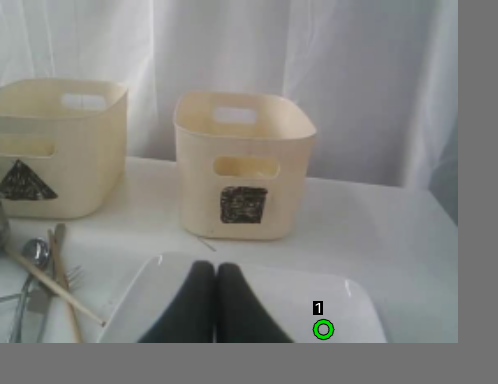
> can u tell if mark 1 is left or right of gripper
right
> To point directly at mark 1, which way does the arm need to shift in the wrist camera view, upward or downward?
down
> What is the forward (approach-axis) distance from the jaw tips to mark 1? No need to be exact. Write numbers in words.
twenty-two centimetres
